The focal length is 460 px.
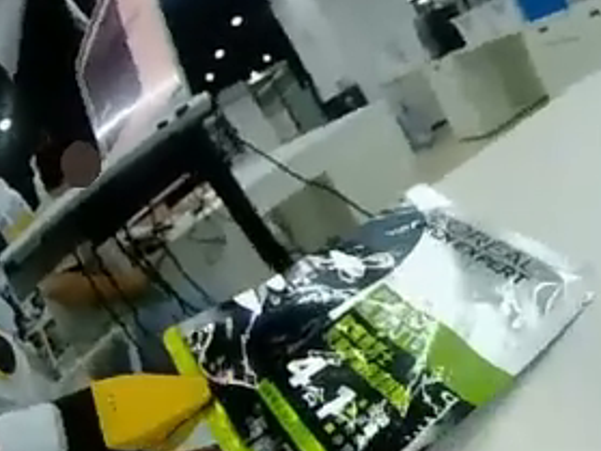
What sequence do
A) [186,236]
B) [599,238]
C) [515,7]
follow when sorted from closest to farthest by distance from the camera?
1. [599,238]
2. [186,236]
3. [515,7]

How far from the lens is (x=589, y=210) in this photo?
0.727 ft

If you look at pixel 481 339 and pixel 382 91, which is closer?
pixel 481 339

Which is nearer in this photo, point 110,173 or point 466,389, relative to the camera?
point 466,389

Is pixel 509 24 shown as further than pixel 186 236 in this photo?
Yes

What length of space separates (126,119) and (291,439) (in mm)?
550

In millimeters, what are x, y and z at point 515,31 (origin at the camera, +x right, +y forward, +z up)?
(1311, 2526, 1299)

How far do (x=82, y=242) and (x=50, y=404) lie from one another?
0.417 m

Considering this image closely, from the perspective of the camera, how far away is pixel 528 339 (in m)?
0.149

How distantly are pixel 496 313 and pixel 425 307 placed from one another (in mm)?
28

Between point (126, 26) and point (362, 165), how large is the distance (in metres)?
1.548

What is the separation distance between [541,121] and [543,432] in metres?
0.383

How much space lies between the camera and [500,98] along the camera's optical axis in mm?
3200

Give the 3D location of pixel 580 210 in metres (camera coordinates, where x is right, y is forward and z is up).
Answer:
(0.158, 0.226, 0.012)

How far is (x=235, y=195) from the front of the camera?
68.9 centimetres

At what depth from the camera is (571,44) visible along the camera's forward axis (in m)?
2.124

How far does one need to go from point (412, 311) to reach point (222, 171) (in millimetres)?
545

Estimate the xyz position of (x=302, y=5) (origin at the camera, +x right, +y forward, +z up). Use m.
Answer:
(-0.078, 4.614, 2.403)

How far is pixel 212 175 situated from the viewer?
0.675 metres

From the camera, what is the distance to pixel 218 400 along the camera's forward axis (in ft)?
0.558

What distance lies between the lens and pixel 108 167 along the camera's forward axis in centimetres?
40.9

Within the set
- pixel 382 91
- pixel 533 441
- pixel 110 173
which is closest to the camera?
pixel 533 441

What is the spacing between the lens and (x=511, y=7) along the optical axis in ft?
8.147
